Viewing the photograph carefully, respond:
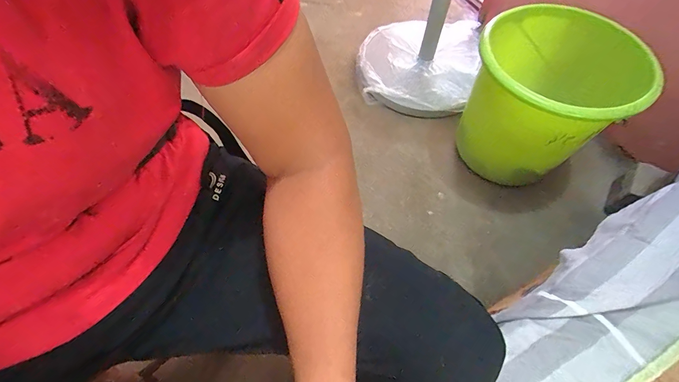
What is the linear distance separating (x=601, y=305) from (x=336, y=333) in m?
0.339

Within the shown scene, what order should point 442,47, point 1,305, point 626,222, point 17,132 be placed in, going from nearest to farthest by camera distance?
point 17,132 → point 1,305 → point 626,222 → point 442,47

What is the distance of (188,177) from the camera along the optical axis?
0.347 m

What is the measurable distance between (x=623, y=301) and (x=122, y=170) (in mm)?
532

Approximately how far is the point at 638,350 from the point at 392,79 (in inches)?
32.67

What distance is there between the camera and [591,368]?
365 mm

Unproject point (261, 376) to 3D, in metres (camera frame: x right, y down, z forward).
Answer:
(-0.163, 0.388, 0.696)

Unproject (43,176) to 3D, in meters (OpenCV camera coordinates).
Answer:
(-0.167, -0.008, 0.187)

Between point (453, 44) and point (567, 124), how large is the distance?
0.566 meters

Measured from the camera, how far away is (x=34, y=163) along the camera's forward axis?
17.8 cm

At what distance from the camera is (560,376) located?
0.362 m

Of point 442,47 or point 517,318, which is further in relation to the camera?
point 442,47

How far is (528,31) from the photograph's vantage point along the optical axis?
0.808 metres

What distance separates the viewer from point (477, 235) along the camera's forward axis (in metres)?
0.829

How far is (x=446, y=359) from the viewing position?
1.048 ft

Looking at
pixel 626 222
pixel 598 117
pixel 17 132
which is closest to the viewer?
pixel 17 132

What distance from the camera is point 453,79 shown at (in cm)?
101.3

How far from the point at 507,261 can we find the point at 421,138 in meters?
0.399

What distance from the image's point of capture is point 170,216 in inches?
12.69

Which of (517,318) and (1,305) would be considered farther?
(517,318)

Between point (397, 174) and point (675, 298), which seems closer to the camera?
point (675, 298)

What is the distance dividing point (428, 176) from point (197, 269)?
2.246 feet

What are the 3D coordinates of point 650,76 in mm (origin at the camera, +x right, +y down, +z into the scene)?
(648, -239, 690)
